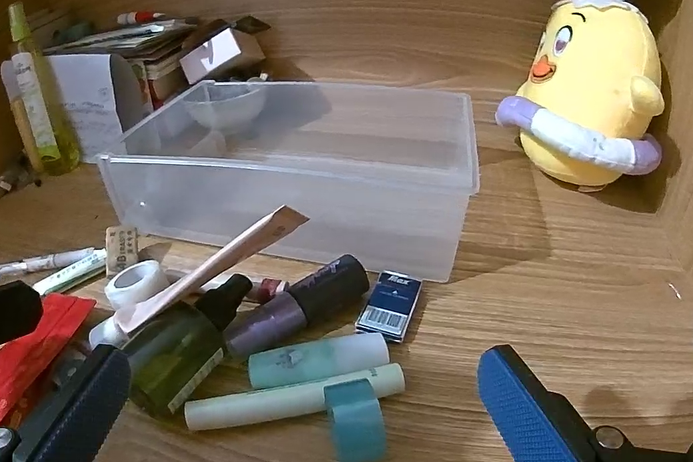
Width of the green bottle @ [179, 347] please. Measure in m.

Around 0.039 m across.

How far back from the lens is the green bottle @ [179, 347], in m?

Roughly 0.188 m from the viewpoint.

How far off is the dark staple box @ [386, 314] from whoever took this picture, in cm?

Its depth is about 23.0 cm.

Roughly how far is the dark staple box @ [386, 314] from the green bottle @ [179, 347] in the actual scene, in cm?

Roughly 11.6 cm in a straight line.

